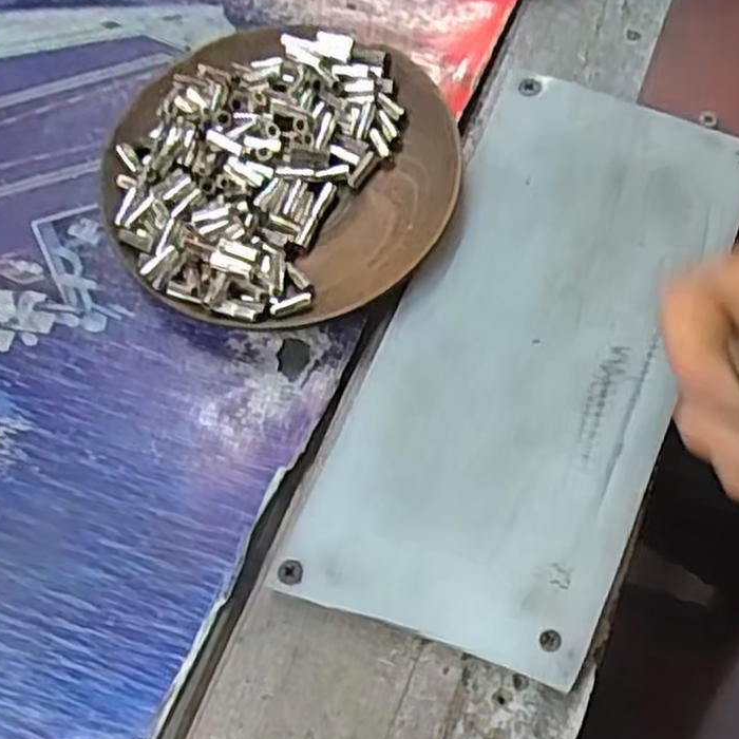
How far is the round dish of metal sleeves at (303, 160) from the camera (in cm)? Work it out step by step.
Opposite edges: (100, 176), (462, 176)
Actual size ≈ 12.3 cm
Apparent size = 462 - 100 = 362 px
Focal length ≈ 820 px
Distance from the camera = focal length · actual size / apparent size = 820 · 12.3 / 362 = 27.9 cm
